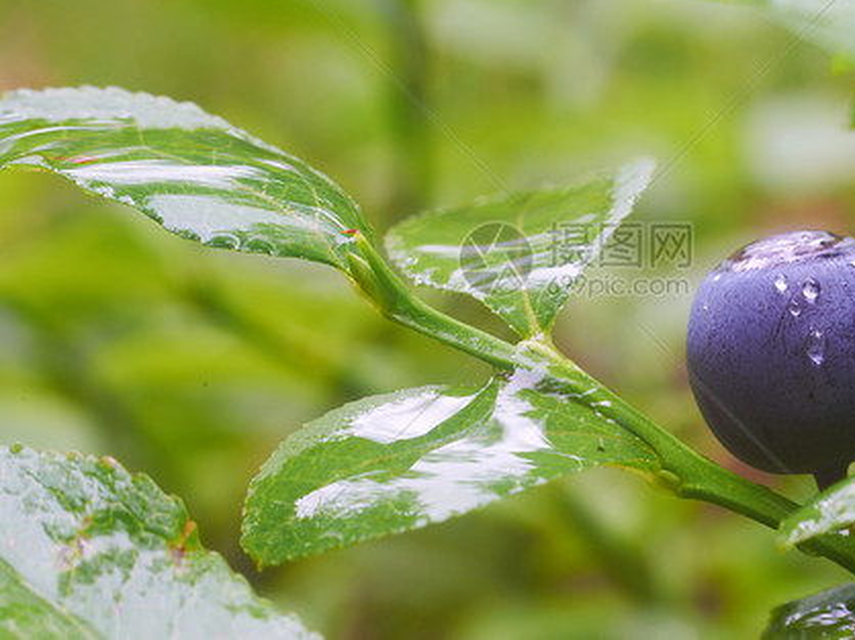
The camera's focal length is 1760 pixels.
Q1. Measure the straight-line distance from the green leaf at (424, 463) to the plant stem at (592, 393).
A1. 0.6 cm.

Q2. i need the depth for the blueberry
A: 4.2 cm
B: 5.9 cm
A2. B

